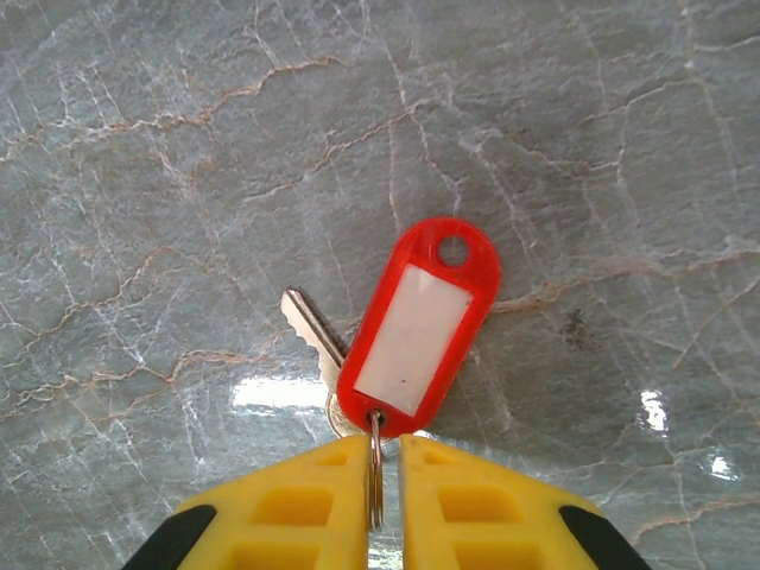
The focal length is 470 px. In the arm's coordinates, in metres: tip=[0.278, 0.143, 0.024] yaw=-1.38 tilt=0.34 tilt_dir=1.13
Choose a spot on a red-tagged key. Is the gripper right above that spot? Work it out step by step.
Red-tagged key: at (418, 324)
Going straight down, the gripper lands at: (394, 439)
Offset right in the picture ≈ 0.005 m
Offset up in the picture ≈ 0.026 m
Picture right, in the arm's axes = (cos(yaw), sin(yaw)) = (cos(-1.38), sin(-1.38)) = (0.190, -0.982)
Picture up, in the arm's axes = (-sin(yaw), cos(yaw)) = (0.982, 0.190)
Move = offset right * picture right + offset up * picture up = 0.005 * (0.190, -0.982) + 0.026 * (0.982, 0.190) = (0.026, 0.000) m
New position = tip + move = (0.278, 0.143) + (0.026, 0.000) = (0.304, 0.143) m
Distance to move = sqrt(0.026^2 + 0.000^2) = 0.026 m
Lined up (within 0.02 m)? 0.026 >= 0.02, so no
